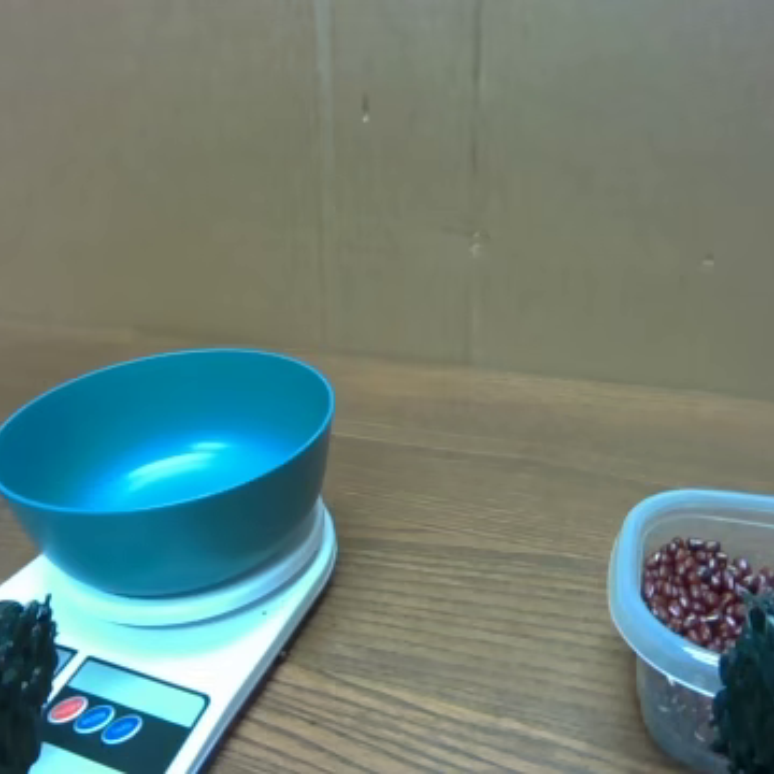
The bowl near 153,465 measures 13.5 centimetres across.
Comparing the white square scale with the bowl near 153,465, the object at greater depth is the bowl.
